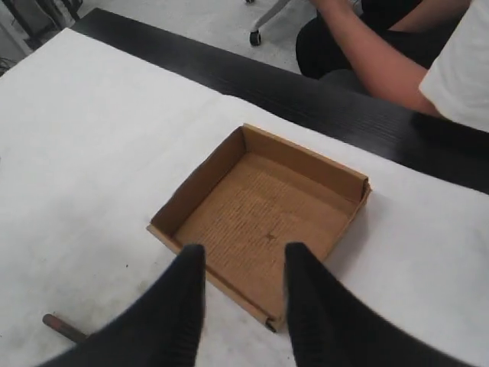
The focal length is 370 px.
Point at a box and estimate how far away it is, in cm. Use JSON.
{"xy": [202, 183], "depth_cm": 40.5}
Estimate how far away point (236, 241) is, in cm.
37.3
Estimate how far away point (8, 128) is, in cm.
57.2
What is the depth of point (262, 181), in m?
0.408
